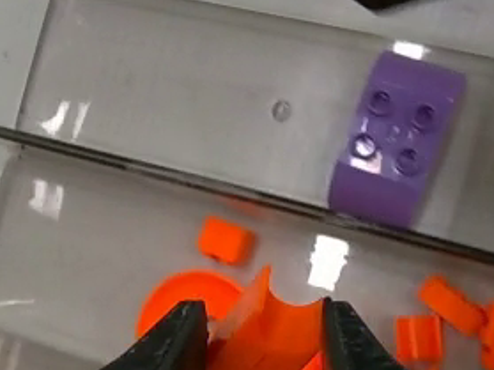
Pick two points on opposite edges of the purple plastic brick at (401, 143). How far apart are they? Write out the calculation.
True size ≈ 3.2 cm
Endpoints: (351, 125), (438, 157)
Size in the image = √((438 - 351)² + (157 - 125)²) = 93 px
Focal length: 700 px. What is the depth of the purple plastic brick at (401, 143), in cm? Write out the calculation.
Depth = focal length · true size / size in the image = 700 · 3.2 / 93 = 24.1 cm
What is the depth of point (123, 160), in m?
0.218
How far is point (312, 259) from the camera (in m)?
0.263
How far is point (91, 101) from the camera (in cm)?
28.7
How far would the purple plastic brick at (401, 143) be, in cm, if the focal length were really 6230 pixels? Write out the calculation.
Depth = focal length · true size / size in the image = 6230 · 3.2 / 93 = 214.4 cm
